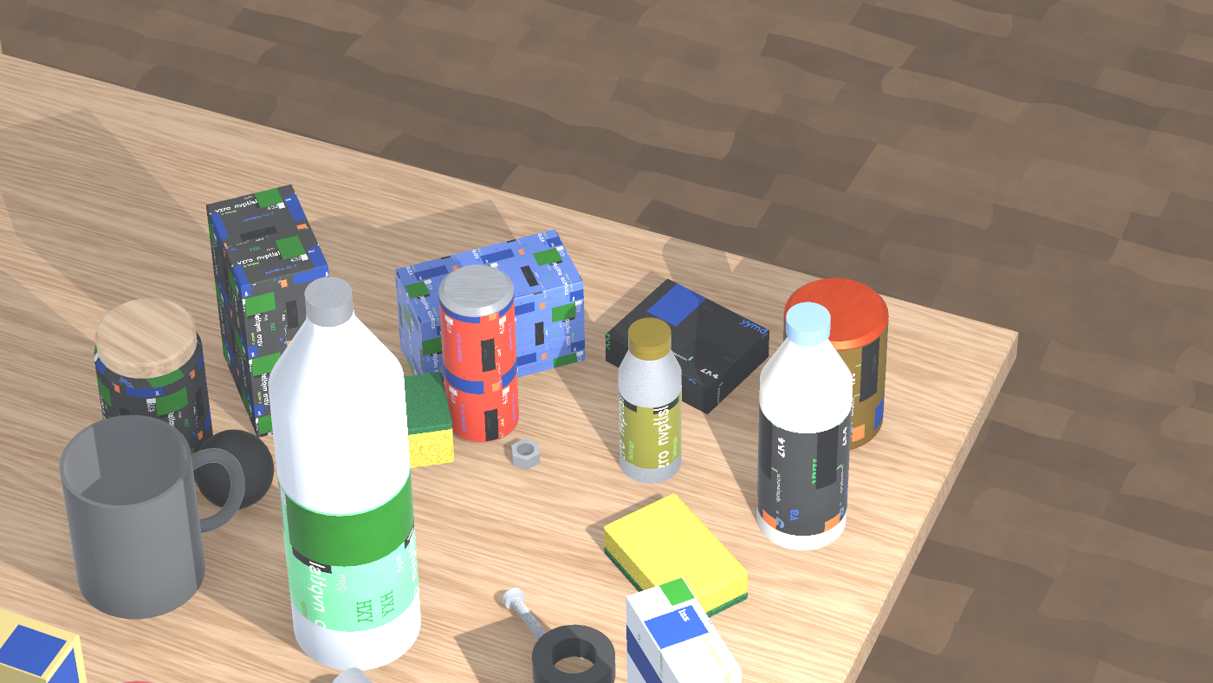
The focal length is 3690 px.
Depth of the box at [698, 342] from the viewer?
That's 2.71 meters.
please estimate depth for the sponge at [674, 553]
Its depth is about 2.55 meters.
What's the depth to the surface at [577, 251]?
The depth is 2.82 meters.
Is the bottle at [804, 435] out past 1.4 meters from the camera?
yes
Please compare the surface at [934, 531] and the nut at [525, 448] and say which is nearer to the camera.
Closer: the nut at [525, 448]
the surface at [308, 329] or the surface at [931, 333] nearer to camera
The surface at [308, 329] is the nearer one.
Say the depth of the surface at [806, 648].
Looks like 2.53 meters.
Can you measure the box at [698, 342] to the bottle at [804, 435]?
0.21 meters
